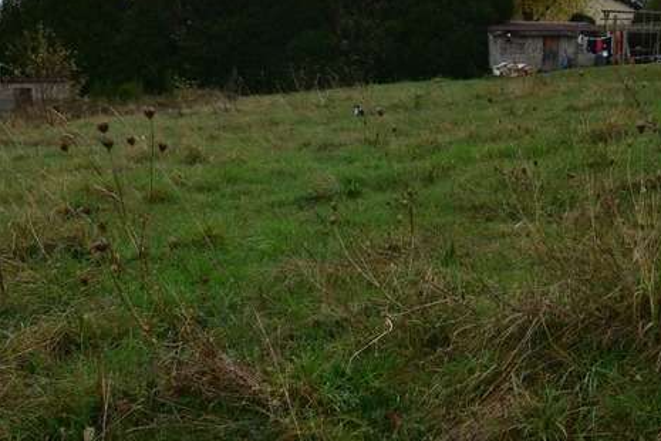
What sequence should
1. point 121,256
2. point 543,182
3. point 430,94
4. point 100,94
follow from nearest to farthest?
point 121,256
point 543,182
point 430,94
point 100,94

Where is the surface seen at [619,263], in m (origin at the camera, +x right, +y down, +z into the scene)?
(1.01, 0.15, 2.66)

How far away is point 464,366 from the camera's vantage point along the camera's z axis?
2.57 meters

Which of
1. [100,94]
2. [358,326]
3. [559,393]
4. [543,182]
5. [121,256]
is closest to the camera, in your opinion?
[559,393]

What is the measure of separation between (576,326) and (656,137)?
12.8 ft

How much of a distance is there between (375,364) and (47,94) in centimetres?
2390

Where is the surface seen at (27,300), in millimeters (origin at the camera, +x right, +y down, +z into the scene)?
(-1404, 369, 3493)

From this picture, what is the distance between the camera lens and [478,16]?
26.9 meters

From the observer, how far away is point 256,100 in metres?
14.5

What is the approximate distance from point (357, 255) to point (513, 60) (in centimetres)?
2714

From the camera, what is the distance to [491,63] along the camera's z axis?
27296 millimetres

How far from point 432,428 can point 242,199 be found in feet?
11.2

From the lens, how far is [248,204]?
537 cm

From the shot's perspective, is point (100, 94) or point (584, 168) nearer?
point (584, 168)

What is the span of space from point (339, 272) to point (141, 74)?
79.1 ft

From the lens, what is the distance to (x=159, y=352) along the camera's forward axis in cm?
275

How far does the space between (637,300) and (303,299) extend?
1361 mm

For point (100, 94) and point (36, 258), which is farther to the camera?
point (100, 94)

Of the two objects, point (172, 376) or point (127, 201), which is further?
point (127, 201)

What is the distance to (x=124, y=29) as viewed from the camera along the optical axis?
2602 centimetres

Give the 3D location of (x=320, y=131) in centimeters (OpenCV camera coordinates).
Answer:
(-12, -106, 886)

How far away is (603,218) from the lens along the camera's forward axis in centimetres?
356

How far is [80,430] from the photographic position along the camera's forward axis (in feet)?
7.97
